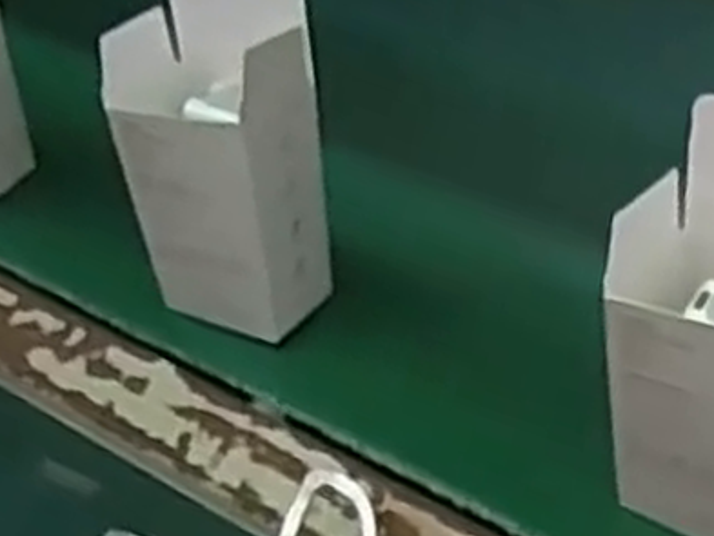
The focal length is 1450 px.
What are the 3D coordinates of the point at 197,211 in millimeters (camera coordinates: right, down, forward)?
(-63, -22, 579)

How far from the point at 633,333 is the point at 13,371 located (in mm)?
266

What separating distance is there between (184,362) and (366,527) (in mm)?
128

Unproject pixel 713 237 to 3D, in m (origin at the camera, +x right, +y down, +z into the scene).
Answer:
(0.112, -0.010, 0.451)

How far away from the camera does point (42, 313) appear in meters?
0.624

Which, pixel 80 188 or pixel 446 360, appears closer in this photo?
pixel 446 360

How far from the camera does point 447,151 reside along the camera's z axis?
0.677 metres

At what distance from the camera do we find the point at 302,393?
630 mm

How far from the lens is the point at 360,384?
0.647 metres

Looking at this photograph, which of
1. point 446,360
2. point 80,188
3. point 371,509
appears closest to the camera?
point 371,509

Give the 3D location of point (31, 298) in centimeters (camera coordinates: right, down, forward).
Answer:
(-13.9, 1.3, 63.1)

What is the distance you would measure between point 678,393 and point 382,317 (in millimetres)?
214

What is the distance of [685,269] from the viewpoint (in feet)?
1.490

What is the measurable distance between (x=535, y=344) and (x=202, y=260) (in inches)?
6.91

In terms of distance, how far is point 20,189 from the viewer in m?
0.732

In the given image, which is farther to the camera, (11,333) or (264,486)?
(11,333)

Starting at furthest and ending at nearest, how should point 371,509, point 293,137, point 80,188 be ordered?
point 80,188 → point 293,137 → point 371,509

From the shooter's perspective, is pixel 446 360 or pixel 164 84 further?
pixel 446 360

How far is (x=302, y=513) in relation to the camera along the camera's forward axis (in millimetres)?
516

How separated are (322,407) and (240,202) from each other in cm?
11.3

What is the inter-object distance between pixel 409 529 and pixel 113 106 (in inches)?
8.00

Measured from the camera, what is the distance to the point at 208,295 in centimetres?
59.6

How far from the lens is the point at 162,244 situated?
59.5 cm
